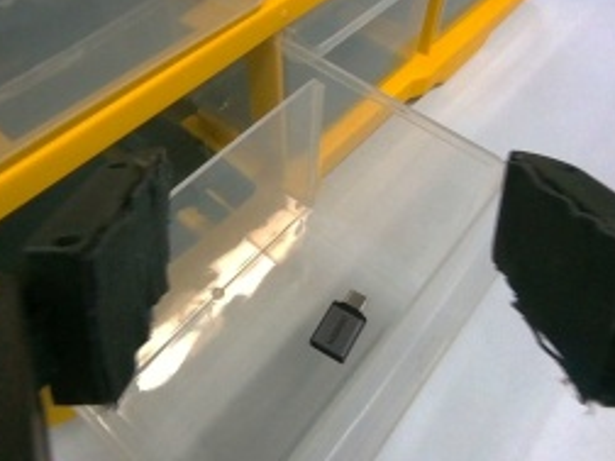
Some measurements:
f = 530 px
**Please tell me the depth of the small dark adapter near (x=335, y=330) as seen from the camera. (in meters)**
approximately 0.191 meters

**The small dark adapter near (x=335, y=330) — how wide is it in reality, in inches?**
approximately 0.5 inches

